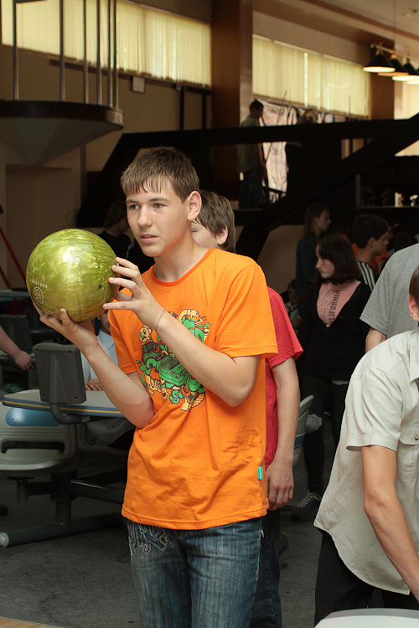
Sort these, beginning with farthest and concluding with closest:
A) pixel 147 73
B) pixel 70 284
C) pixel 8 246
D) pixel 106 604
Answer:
1. pixel 147 73
2. pixel 8 246
3. pixel 106 604
4. pixel 70 284

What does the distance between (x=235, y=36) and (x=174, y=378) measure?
520 inches

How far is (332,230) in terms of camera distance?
23.9 feet

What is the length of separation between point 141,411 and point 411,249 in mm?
1505

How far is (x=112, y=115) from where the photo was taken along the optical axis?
1076cm

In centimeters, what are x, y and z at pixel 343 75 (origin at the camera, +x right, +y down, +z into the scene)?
(272, -485, 1772)

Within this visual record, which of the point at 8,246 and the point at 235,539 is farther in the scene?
the point at 8,246

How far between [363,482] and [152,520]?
0.47 meters

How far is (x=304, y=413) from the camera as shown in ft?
13.4

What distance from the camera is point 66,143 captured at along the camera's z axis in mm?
10960

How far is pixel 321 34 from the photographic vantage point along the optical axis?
663 inches

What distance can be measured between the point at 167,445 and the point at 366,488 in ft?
1.39

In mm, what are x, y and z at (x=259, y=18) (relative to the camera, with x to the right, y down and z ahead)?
(858, -5082, 15039)

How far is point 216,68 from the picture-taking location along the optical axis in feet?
47.4

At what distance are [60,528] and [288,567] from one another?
3.92 feet

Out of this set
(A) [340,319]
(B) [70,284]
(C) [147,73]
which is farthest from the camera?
(C) [147,73]

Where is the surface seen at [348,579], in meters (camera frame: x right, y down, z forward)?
(0.32, 0.62, 2.04)

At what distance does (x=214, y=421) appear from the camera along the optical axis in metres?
1.79

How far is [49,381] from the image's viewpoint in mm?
3901

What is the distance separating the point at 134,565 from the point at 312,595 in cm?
192

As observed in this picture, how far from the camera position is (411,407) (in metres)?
1.85

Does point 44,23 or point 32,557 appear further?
point 44,23

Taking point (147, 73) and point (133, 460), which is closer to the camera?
point (133, 460)
